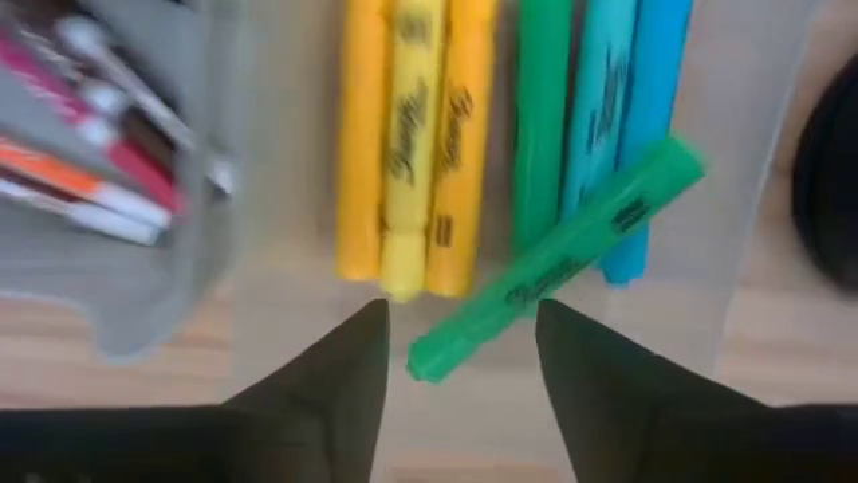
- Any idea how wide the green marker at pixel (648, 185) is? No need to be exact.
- 15 mm
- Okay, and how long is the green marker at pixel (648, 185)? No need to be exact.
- 114 mm
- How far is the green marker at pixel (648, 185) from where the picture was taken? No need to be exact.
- 139 mm
